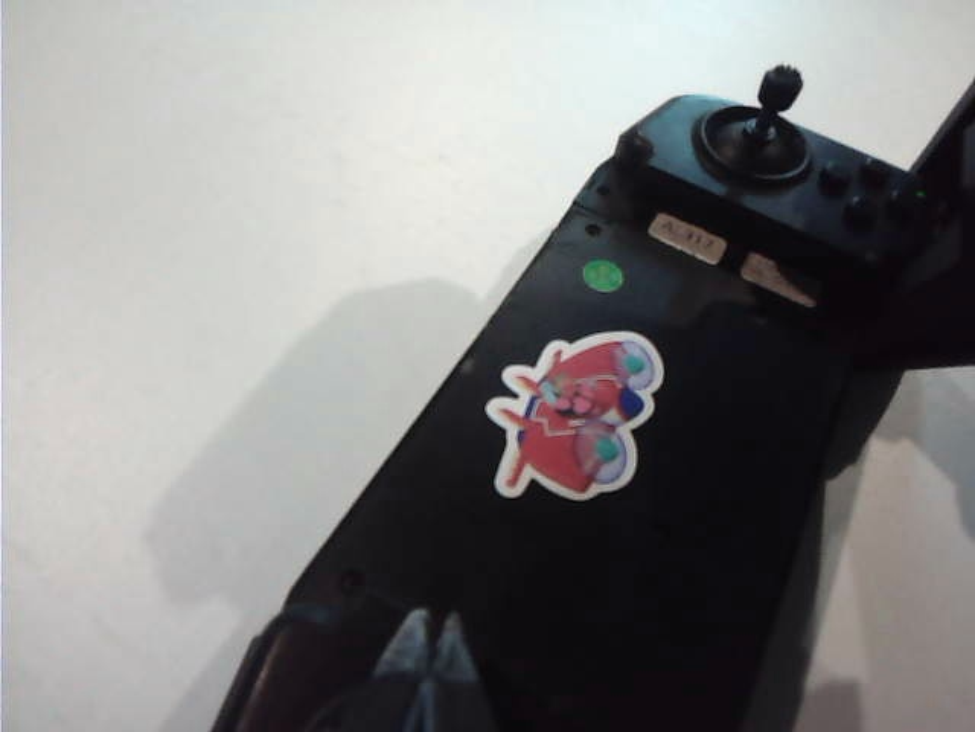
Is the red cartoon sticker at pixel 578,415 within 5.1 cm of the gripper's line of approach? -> Yes
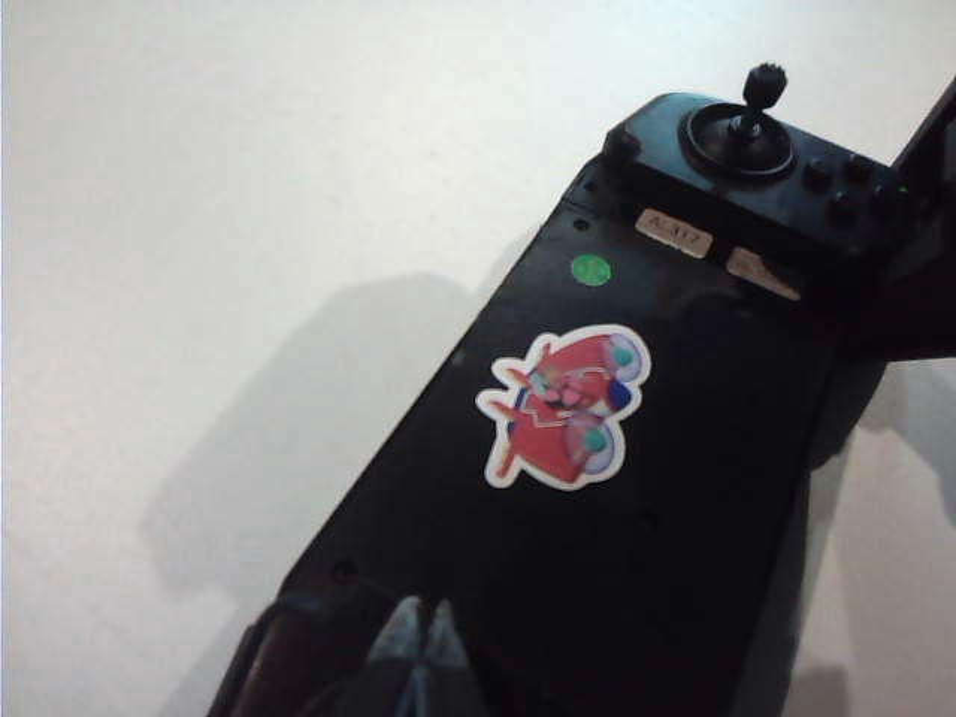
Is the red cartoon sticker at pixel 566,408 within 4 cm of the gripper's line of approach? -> Yes
